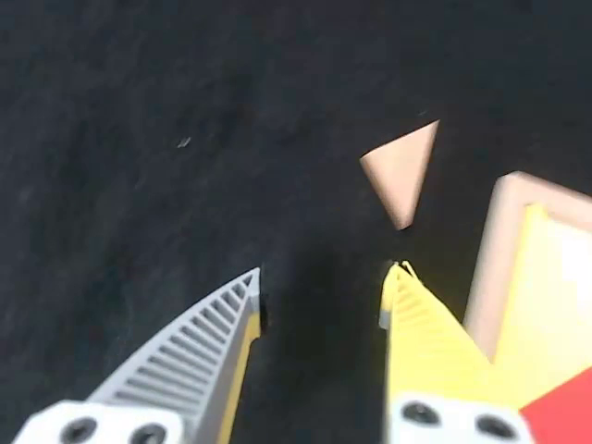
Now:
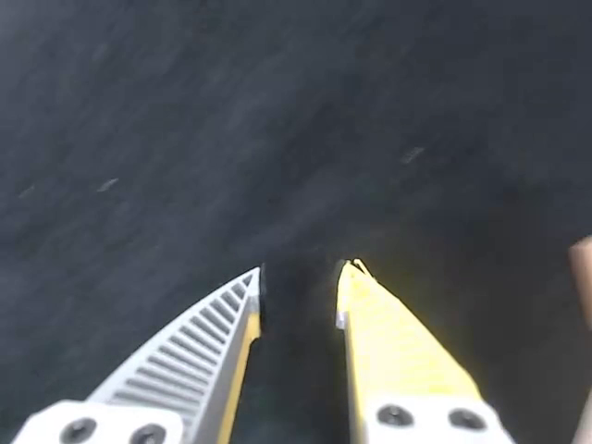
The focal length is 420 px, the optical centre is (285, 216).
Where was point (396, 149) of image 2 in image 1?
[172, 138]
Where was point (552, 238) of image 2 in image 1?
[346, 159]
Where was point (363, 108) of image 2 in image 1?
[127, 114]
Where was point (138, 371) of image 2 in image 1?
on the gripper
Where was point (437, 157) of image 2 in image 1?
[214, 130]
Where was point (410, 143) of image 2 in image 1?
[183, 128]
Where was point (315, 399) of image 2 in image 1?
hidden
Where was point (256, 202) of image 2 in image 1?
[55, 238]
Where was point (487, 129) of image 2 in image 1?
[252, 86]
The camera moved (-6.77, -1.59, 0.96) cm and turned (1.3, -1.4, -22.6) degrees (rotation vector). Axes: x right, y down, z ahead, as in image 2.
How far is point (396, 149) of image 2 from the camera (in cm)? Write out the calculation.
In image 1: (172, 138)
Lens distortion: small
With the camera's turn undone = (172, 138) rotated by (-1.3, 1.4, 22.6) degrees = (220, 113)
Disparity in x = 220 − 396 = -176 px
Pixels from centre = 220 − 285 = -65 px
Depth = (focal length × move right − pixels from centre × move ahead) / disparity = (420 × (-6.77) − (-65) × 0.96) / (-176) = (-2843.4 − (-62.4)) / (-176) = -2781 / (-176) = 15.8 cm
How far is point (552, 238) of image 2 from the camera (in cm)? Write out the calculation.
In image 1: (346, 159)
Lens distortion: small
With the camera's turn undone = (346, 159) rotated by (-1.3, 1.4, 22.6) degrees = (372, 198)
Disparity in x = 372 − 552 = -180 px
Pixels from centre = 372 − 285 = 87 px
Depth = (focal length × move right − pixels from centre × move ahead) / disparity = (420 × (-6.77) − 87 × 0.96) / (-180) = (-2843.4 − 83.52) / (-180) = -2926.92 / (-180) = 16.3 cm
